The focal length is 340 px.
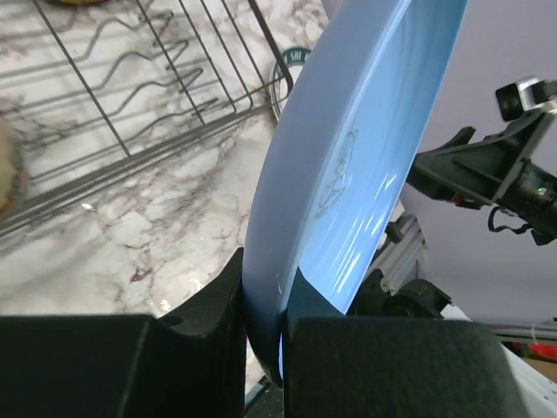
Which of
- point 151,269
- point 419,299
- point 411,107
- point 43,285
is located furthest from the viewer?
point 419,299

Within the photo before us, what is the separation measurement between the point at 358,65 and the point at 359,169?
0.13 m

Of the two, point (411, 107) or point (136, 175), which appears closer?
point (411, 107)

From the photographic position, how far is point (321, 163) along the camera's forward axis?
75 millimetres

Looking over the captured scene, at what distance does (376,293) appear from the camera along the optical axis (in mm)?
637

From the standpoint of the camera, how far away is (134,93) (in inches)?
15.67

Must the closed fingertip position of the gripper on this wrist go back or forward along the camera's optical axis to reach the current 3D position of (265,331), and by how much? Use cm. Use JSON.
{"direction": "back", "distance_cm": 5.7}

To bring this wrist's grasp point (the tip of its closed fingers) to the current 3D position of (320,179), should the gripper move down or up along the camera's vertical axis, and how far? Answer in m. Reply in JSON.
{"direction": "up", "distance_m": 0.026}

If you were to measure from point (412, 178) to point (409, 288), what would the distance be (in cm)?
19.8

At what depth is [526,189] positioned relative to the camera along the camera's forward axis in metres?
0.35

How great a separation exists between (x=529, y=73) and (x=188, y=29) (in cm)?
54.8

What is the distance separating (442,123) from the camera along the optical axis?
0.68m

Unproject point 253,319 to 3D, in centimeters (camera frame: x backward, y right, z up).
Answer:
(-9.5, -0.8, -3.0)

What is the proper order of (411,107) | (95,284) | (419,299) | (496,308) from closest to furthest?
(411,107), (95,284), (419,299), (496,308)

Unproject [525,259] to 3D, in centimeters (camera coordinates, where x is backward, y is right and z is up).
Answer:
(-68.9, 50.0, -9.4)

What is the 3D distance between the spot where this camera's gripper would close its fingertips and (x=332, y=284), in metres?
0.08

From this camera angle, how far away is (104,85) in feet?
1.23

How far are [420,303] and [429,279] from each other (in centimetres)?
35.4

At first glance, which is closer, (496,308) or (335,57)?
(335,57)

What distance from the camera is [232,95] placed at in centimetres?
50.0

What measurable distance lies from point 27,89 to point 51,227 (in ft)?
0.45

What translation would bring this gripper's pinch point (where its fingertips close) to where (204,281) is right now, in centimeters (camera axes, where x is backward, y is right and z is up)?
(-27.5, -8.8, -6.7)

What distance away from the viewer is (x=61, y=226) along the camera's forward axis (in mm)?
329

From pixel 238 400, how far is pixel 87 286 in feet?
0.98

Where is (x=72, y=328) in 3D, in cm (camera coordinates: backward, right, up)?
(-3.4, -2.1, -1.2)

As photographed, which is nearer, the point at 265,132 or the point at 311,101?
the point at 311,101

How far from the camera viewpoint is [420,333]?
33mm
